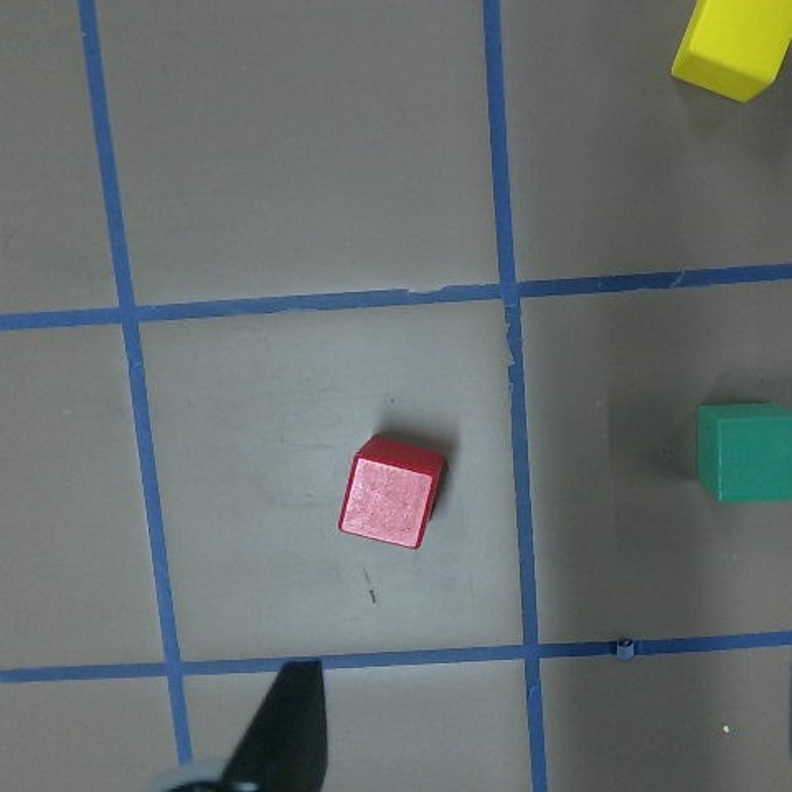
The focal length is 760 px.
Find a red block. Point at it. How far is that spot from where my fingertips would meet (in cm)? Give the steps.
Where the fingertips would meet: at (552, 673), depth ≈ 16.0 cm
Red block: at (395, 477), depth ≈ 44.3 cm
Forward = object depth - fingertip depth = 44.3 - 16.0 = 28.3 cm
Right of the fingertips ≈ -6.9 cm
Down from the fingertips ≈ -1.2 cm
Total distance = √(forward² + right² + down²) = √(28.3² + (-6.9)² + (-1.2)²) = 29.2 cm
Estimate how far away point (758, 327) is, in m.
0.474
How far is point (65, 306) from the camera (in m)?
0.481
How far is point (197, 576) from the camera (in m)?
0.508
